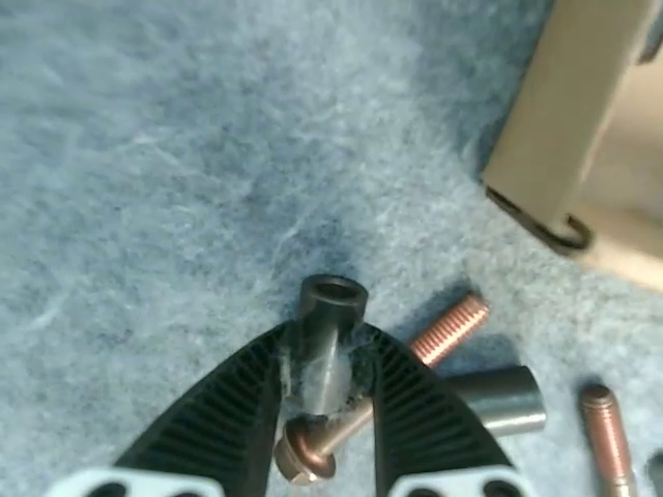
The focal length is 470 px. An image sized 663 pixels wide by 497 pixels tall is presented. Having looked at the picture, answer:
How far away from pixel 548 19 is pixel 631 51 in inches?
1.29

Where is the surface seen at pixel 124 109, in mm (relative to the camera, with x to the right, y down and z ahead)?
(-45, -29, 97)

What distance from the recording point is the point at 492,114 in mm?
97

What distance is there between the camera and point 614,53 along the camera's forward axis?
6.5 centimetres

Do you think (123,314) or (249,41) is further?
(123,314)

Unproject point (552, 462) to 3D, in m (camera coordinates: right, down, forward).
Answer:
(0.059, 0.061, 0.133)

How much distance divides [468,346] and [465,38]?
7.2cm

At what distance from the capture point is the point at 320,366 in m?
0.10

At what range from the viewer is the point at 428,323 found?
0.381 feet

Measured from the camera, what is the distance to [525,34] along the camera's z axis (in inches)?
3.59

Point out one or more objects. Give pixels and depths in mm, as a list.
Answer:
- dark sleeve (332, 315): 102 mm
- grey carpet (154, 154): 101 mm
- copper bolt (445, 326): 112 mm

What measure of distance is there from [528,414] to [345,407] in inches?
1.85

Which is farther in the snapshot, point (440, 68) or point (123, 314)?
point (123, 314)

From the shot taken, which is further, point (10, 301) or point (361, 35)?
point (10, 301)

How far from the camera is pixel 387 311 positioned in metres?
0.11

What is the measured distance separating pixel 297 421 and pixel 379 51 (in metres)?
0.09

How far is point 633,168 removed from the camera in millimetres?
102

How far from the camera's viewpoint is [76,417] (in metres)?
0.13
